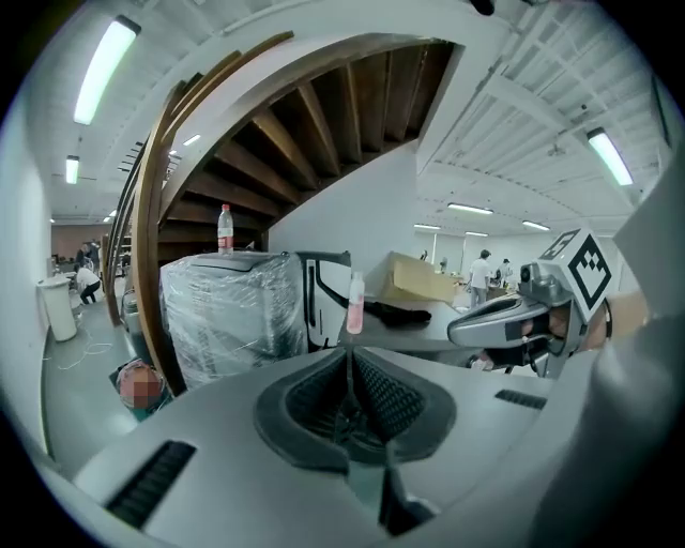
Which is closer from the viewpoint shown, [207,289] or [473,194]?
[207,289]

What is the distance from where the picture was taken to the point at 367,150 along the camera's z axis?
1527 millimetres

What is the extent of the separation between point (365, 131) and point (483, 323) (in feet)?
5.670

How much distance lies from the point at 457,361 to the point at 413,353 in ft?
0.545

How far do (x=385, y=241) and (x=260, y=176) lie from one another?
139.4 cm

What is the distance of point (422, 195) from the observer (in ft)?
11.311

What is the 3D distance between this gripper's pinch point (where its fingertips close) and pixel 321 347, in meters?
1.465

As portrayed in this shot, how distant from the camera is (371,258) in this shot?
6.041 feet

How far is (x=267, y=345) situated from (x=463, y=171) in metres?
3.348

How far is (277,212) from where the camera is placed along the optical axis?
1698 mm

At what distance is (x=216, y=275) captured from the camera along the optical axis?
20.12 inches

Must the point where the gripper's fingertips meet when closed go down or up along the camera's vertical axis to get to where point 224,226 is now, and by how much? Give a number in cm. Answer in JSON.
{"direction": "up", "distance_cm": 25.3}

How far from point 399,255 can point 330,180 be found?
114.1cm

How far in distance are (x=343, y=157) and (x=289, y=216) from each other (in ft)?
2.906

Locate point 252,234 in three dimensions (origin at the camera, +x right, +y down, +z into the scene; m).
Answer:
(-1.130, -0.459, 1.788)

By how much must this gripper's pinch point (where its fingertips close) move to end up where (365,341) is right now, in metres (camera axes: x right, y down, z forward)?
(0.059, 0.173, 0.388)

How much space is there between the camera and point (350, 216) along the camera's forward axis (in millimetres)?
1757

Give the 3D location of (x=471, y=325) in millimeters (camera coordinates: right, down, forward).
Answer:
(119, 50, 125)

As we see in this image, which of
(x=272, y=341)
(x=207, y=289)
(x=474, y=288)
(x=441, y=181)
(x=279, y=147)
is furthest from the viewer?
(x=474, y=288)

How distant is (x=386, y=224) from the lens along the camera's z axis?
5.791 feet

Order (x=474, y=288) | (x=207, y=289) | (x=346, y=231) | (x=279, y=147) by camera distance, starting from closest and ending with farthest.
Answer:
(x=207, y=289)
(x=279, y=147)
(x=346, y=231)
(x=474, y=288)

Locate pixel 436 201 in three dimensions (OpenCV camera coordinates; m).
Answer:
(2.297, -1.784, 3.566)

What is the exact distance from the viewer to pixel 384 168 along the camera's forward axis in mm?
1622

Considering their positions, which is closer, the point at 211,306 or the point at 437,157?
the point at 211,306

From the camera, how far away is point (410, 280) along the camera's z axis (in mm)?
1230

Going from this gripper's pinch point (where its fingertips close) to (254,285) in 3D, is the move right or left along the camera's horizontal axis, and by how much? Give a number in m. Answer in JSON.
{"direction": "left", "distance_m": 0.342}

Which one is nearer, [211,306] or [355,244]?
[211,306]
